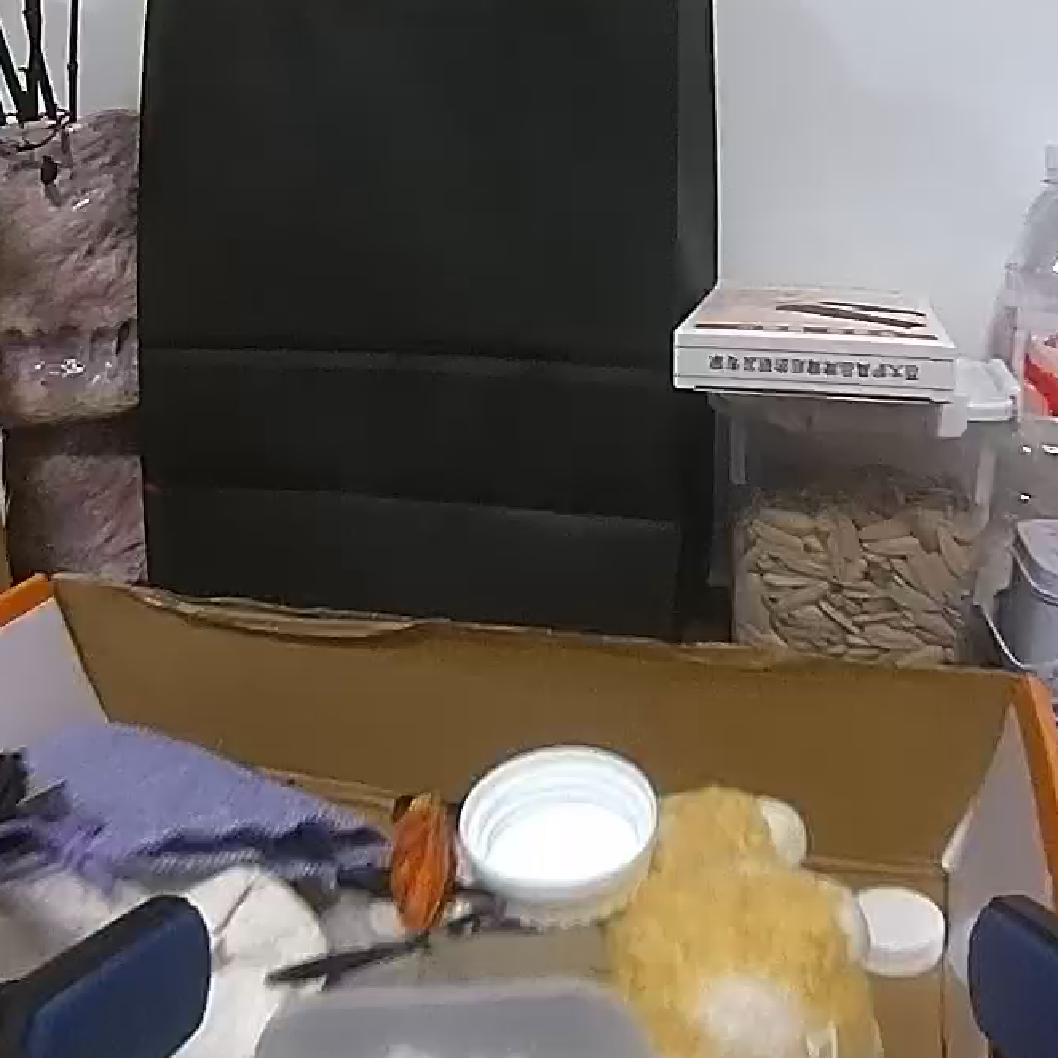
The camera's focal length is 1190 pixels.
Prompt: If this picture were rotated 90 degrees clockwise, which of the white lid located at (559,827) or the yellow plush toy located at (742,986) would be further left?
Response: the yellow plush toy

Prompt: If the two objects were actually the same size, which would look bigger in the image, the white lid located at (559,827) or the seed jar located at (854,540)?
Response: the white lid

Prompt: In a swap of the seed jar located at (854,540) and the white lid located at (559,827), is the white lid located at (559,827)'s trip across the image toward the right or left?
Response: right

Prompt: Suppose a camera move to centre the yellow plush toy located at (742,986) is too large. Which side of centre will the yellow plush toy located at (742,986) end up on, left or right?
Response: left

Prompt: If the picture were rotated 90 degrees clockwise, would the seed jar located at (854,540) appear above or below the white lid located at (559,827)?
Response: below

